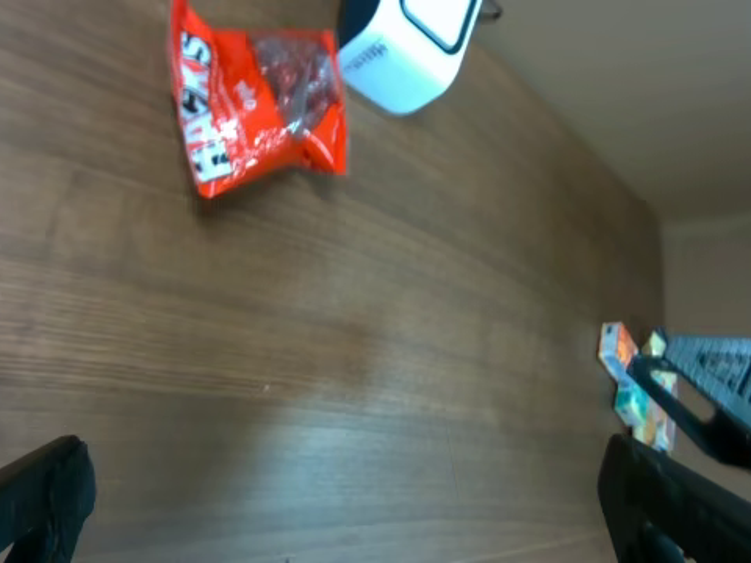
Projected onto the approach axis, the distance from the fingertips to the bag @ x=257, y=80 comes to 22 cm.
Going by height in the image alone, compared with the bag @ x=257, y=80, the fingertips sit lower.
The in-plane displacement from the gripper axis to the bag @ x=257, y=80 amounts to 5 cm to the left and 5 cm up.
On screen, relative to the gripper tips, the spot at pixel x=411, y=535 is lower.
